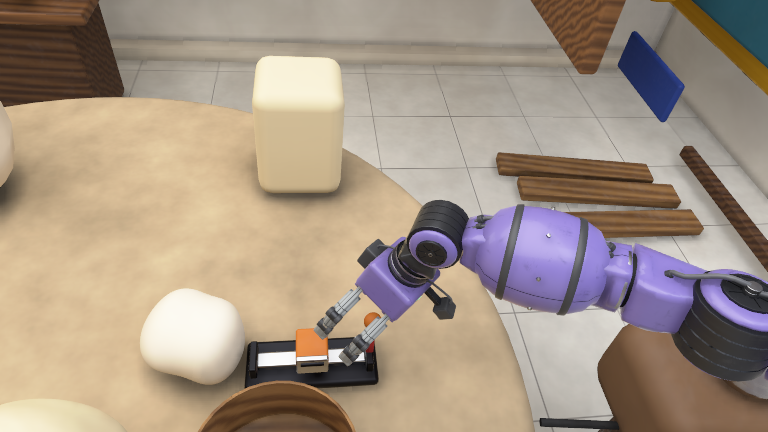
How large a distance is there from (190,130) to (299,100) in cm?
43.8

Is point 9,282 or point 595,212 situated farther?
point 595,212

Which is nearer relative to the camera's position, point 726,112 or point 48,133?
point 48,133

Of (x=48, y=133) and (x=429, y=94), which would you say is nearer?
(x=48, y=133)

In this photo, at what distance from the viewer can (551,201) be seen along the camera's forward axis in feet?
7.831

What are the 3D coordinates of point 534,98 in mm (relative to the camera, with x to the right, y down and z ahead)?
(827, -646, 2976)

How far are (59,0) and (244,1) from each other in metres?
0.977

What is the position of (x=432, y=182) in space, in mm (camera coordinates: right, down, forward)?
(217, -150, 2423)

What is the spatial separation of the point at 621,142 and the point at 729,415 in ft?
6.890

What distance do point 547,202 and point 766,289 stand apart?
1.863 metres

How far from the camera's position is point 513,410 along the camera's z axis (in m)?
0.900

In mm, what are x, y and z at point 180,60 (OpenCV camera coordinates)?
(-1104, -844, 2938)

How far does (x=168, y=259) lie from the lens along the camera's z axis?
105.7 centimetres

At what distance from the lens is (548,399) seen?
174.1 centimetres

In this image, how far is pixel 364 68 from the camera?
3045mm

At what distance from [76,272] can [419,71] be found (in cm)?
238.4

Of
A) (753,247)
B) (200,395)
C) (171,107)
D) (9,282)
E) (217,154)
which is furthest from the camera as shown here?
(753,247)

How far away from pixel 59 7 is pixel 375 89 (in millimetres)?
1466

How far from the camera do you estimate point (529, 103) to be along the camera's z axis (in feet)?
9.636

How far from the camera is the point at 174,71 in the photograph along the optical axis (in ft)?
9.402

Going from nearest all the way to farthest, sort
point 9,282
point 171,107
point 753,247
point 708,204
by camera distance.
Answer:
point 9,282 < point 171,107 < point 753,247 < point 708,204

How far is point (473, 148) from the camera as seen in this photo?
2620 millimetres

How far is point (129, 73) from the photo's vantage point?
9.246 ft
